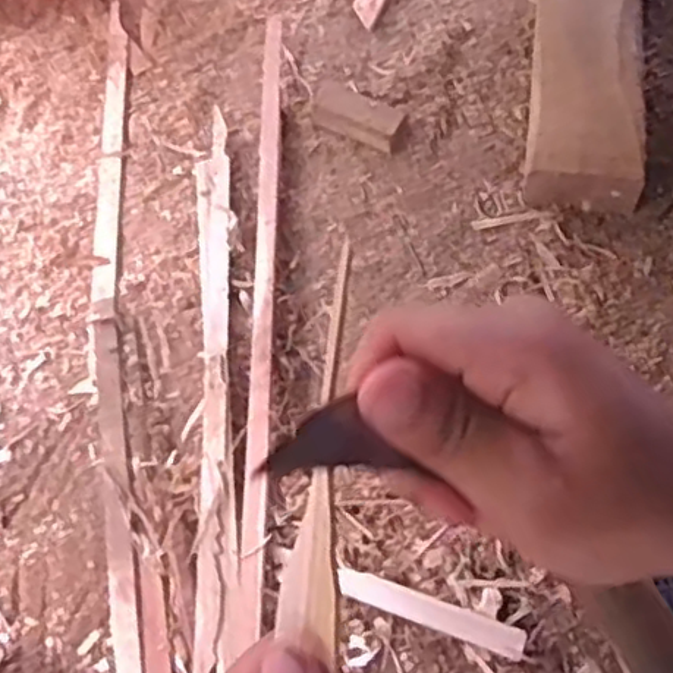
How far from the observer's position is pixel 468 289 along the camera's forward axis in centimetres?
89.9

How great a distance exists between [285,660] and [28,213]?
89.4 centimetres

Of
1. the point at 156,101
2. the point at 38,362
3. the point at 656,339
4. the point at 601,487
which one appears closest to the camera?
the point at 601,487

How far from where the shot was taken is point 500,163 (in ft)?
3.145

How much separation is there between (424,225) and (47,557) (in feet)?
1.615

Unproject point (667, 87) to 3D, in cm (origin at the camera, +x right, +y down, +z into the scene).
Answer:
(38.4, -28.9, 96.9)

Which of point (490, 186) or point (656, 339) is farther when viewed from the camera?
point (490, 186)

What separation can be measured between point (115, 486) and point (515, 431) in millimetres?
683

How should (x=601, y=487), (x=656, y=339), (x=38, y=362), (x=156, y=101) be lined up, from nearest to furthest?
(x=601, y=487) < (x=656, y=339) < (x=38, y=362) < (x=156, y=101)

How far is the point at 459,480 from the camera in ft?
0.748

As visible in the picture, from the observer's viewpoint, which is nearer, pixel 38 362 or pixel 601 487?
pixel 601 487

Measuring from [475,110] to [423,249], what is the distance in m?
0.191

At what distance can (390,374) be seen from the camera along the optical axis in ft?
0.722

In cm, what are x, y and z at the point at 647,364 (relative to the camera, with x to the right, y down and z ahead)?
(30.4, 2.7, 82.8)

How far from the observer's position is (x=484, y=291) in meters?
0.898

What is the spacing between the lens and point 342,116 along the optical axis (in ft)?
3.264

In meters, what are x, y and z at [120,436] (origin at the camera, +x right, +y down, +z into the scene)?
(-0.205, 0.095, 0.871)

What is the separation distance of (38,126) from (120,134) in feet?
0.336

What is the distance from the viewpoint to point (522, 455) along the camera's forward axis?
0.218 m

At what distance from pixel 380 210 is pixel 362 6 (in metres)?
0.305

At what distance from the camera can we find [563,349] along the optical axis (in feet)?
0.722

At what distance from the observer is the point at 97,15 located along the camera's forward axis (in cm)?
112.8

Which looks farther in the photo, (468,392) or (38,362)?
(38,362)
